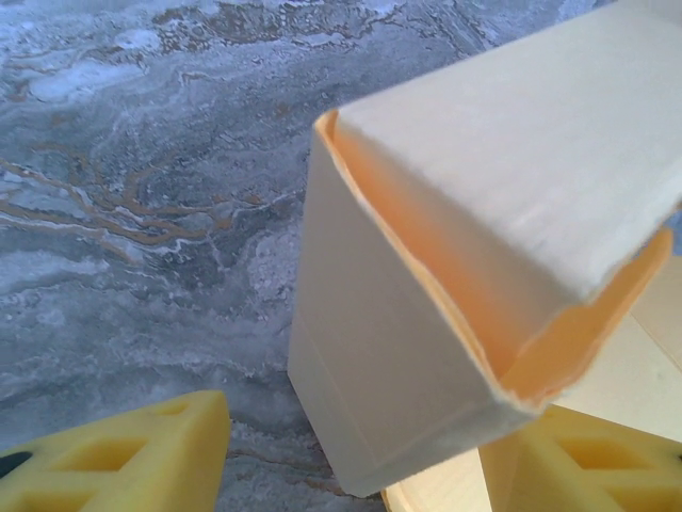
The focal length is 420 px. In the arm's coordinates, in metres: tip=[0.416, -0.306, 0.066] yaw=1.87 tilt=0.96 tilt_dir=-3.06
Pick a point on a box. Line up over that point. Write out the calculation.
Box: at (405, 321)
Spot straight below the gripper: (352, 414)
Error right in the image ~ -0.006 m (as if seen from straight overhead; perspective puts the point's pixel right of the landing spot)
Error up in the image ~ 0.006 m
Image right, in the arm's axes = (cos(yaw), sin(yaw)) = (cos(1.87), sin(1.87)) = (-0.295, 0.956)
Image up, in the arm's axes = (-sin(yaw), cos(yaw)) = (-0.956, -0.295)
Move = error right * image right + error up * image up = -0.006 * (-0.295, 0.956) + 0.006 * (-0.956, -0.295) = (-0.004, -0.008) m
Target = tip + move = (0.416, -0.306) + (-0.004, -0.008) = (0.412, -0.314) m
Distance to move = sqrt((-0.004)**2 + (-0.008)**2) = 0.009 m
Lined up already (within 0.02 m)? 0.009 < 0.02, so yes
